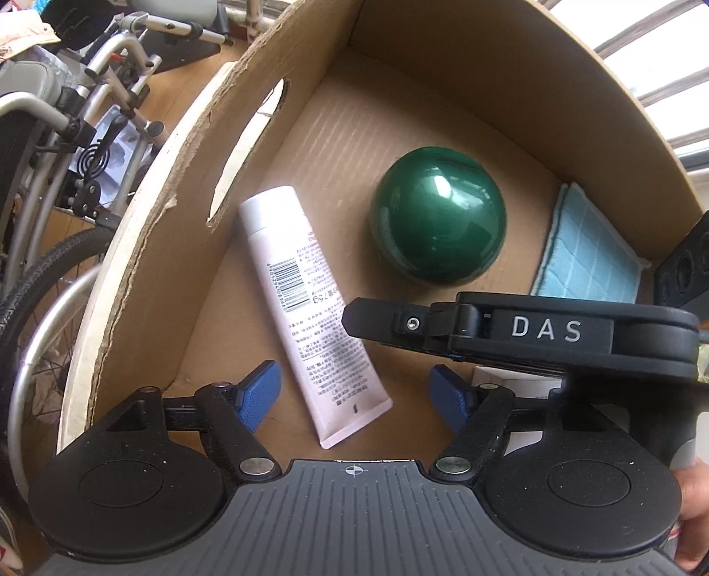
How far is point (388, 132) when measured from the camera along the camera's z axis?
0.607 ft

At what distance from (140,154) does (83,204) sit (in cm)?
18.0

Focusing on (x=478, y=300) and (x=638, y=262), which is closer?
(x=478, y=300)

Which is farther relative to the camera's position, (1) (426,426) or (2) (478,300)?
(1) (426,426)

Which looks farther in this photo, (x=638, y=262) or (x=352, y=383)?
(x=638, y=262)

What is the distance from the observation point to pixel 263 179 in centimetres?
17.3

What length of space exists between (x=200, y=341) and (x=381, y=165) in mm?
147

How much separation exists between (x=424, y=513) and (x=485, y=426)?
36 millimetres

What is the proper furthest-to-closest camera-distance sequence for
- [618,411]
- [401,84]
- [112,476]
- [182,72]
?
[182,72], [401,84], [618,411], [112,476]

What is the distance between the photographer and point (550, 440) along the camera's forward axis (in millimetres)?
65

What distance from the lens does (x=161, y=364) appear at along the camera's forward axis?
0.133m

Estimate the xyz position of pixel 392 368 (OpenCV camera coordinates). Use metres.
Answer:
(0.022, 0.042, 0.196)

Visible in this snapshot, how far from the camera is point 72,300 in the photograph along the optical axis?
0.853ft

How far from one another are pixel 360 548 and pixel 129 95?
0.507 metres

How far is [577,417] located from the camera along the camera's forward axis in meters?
0.077

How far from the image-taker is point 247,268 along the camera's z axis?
0.175 meters

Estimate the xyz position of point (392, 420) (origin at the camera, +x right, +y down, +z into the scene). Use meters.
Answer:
(0.023, 0.076, 0.198)

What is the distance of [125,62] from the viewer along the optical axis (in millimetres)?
260

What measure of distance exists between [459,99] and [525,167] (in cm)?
7.0

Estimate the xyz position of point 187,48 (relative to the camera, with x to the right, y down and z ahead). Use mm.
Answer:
(-305, -453, 412)

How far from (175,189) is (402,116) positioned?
159 millimetres

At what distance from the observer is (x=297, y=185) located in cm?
17.7

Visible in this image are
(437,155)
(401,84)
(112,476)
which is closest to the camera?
(112,476)
